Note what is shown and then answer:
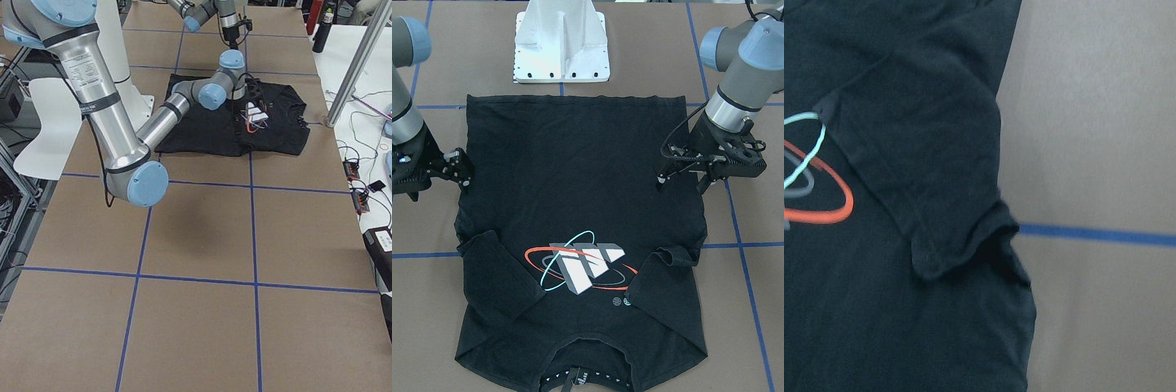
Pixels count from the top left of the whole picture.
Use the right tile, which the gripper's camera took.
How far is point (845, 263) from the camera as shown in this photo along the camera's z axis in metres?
0.312

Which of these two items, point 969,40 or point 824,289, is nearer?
point 824,289

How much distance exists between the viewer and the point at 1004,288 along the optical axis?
0.298 metres

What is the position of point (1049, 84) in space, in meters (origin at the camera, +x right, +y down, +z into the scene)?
(0.060, -0.095, 0.329)

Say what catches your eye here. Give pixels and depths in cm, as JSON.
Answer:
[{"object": "folded sleeves", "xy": [932, 164], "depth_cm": 31.8}]

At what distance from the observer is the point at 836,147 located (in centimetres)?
32.9

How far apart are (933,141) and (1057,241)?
0.131 metres

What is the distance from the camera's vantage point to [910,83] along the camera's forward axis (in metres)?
0.334

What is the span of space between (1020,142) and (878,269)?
15.6 cm

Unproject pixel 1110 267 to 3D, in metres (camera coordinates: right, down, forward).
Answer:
(0.102, 0.056, 0.302)

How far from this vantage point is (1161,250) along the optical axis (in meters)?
0.301

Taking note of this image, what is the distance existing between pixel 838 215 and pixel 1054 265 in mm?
182

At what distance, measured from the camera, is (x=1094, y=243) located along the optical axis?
306 mm

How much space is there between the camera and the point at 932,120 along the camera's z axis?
0.324 meters

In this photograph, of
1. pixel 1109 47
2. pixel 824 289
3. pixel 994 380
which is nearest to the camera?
pixel 994 380

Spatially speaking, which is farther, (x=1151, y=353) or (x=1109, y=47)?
(x=1109, y=47)

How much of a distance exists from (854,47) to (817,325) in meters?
0.241

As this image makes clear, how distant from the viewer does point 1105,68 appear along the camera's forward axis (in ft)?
1.076
